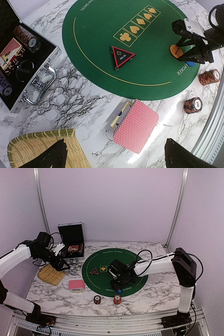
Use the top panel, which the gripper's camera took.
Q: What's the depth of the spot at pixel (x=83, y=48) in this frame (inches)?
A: 11.4 inches
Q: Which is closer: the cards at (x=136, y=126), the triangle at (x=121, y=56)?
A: the cards
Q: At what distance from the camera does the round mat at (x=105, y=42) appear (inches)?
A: 11.8 inches
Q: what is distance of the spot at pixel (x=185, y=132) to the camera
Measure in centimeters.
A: 26.4 centimeters
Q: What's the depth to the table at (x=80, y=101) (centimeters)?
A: 26.0 centimeters
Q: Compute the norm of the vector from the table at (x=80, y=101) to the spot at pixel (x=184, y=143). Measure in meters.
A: 0.296 meters
